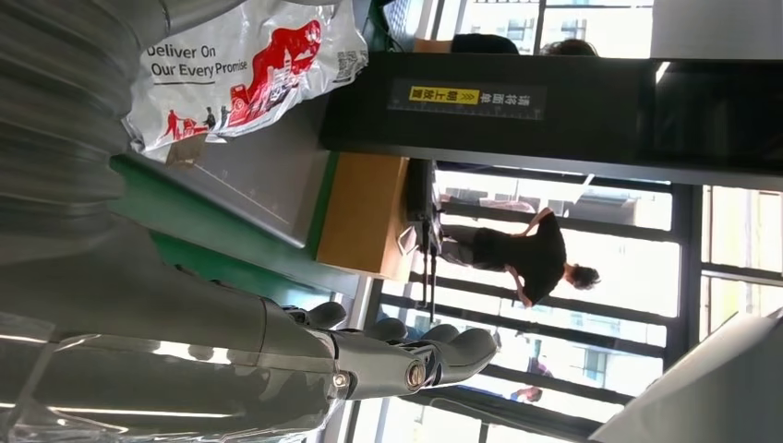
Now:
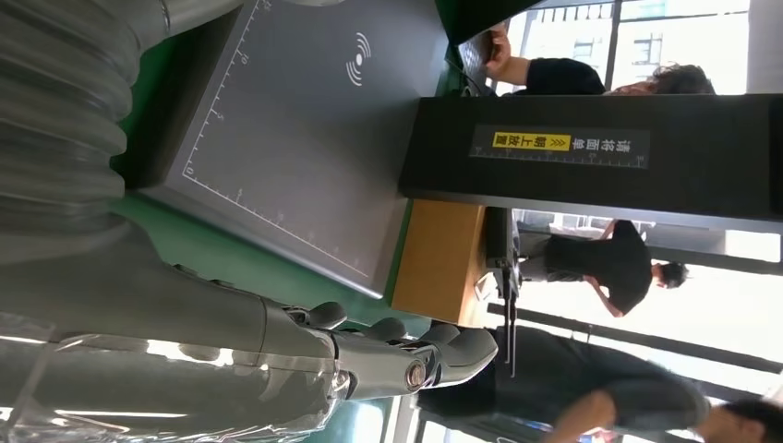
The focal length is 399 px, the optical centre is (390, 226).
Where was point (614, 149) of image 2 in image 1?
[516, 103]
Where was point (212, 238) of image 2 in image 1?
[115, 167]
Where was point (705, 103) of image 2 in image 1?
[590, 64]
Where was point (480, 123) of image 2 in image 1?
[398, 77]
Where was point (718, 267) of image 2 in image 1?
[625, 236]
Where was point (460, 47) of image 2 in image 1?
[384, 8]
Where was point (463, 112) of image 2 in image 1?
[382, 66]
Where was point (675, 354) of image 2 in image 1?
[588, 316]
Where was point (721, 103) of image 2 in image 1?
[602, 64]
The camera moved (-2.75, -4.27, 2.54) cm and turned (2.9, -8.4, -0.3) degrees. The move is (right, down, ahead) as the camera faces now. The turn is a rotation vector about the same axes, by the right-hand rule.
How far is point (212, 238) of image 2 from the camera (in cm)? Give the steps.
In image 1: (115, 167)
Lens distortion: small
With the camera's turn undone = (115, 167) rotated by (-2.9, 8.4, 0.3) degrees = (195, 190)
Disparity in y = 190 - 238 = -48 px
Pixels from centre = 190 - 226 = -36 px
Depth = (focal length * move down - pixels from centre * move ahead) / disparity = (399 * (-4.27) - (-36) * 2.54) / (-48) = (-1703.73 - (-91.44)) / (-48) = -1612.29 / (-48) = 33.6 cm
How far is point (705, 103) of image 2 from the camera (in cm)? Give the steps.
In image 1: (590, 64)
Lens distortion: small
With the camera's turn undone = (590, 64) rotated by (-2.9, 8.4, 0.3) degrees = (665, 75)
Disparity in x = 665 - 705 = -40 px
Pixels from centre = 665 - 390 = 275 px
Depth = (focal length * move right - pixels from centre * move ahead) / disparity = (399 * (-2.75) - 275 * 2.54) / (-40) = (-1097.25 - 698.5) / (-40) = -1795.75 / (-40) = 44.9 cm
